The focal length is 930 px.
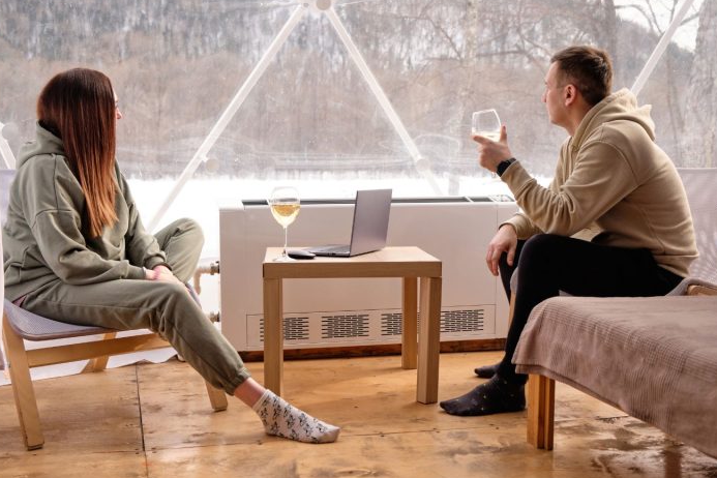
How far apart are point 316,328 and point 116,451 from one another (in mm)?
1291

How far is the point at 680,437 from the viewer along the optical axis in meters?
2.00

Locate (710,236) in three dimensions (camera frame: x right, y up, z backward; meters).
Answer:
(1.32, 0.01, -3.48)

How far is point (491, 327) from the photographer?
160 inches

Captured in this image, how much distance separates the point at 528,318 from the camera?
2.85 metres

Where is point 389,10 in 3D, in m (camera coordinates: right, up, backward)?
(0.15, 1.07, -4.37)

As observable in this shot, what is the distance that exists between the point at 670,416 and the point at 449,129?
2.66 metres

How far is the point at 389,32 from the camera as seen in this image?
4.39 meters

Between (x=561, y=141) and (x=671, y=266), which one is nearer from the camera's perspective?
(x=671, y=266)

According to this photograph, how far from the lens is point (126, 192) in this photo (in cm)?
326

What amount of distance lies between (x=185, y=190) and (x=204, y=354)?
164 cm

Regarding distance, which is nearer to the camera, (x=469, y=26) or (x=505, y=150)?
(x=505, y=150)

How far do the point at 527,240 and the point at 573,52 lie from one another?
677 mm

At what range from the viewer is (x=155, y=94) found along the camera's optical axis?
4146mm

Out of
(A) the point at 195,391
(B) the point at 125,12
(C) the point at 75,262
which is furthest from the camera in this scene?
(B) the point at 125,12

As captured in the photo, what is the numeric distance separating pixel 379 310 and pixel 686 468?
1614 millimetres

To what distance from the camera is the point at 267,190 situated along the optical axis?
4.34 metres

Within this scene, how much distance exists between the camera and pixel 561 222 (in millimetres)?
2971

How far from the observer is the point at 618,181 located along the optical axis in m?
2.96

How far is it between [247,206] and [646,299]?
1769 millimetres

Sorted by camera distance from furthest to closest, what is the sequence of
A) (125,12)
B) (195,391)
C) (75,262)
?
(125,12), (195,391), (75,262)

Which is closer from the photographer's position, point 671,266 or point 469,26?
point 671,266

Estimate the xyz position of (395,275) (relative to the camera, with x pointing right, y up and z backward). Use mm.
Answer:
(129, -127, -3213)
